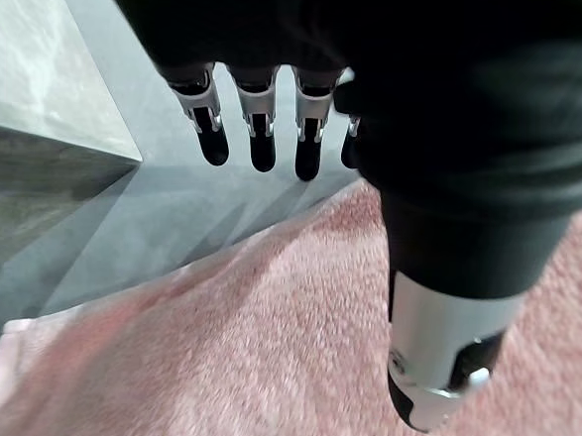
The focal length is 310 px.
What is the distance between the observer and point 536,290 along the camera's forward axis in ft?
0.356

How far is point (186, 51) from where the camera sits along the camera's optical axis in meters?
0.081

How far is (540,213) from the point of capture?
0.149ft

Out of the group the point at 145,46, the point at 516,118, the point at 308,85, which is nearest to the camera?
the point at 516,118

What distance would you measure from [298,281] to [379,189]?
0.308 feet

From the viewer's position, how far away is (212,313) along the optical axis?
15.6cm

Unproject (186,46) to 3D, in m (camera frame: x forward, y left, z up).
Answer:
(0.078, 0.025, 0.041)

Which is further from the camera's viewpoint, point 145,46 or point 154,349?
point 154,349

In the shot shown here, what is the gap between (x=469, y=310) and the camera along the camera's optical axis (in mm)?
56

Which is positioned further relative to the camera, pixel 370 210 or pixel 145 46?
pixel 370 210

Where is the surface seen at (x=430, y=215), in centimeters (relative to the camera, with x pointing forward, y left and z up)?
(5.2, -2.4, 0.0)

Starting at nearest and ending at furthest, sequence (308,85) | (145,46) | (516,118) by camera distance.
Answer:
(516,118)
(145,46)
(308,85)

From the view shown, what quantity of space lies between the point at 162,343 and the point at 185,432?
43 millimetres

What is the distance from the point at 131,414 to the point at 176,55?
163 mm

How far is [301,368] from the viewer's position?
13.5cm

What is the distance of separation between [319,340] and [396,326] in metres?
0.069

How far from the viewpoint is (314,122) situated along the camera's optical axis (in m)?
0.147

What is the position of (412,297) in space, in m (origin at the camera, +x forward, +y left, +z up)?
(0.063, -0.025, -0.017)

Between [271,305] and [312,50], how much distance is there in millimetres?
112

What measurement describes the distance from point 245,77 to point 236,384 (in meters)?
0.132

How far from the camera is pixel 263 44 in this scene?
6.9 cm

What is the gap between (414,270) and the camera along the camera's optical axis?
0.196 feet

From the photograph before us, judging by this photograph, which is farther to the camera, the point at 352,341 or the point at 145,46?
the point at 352,341
